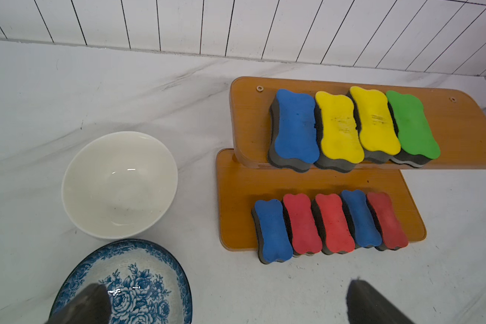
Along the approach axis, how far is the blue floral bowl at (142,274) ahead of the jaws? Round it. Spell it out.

twelve centimetres

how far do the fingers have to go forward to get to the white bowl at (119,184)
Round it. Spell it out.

twenty-one centimetres

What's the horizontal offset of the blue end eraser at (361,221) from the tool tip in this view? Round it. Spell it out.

eighteen centimetres to the right

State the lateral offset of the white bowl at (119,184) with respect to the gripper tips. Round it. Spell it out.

thirteen centimetres to the left

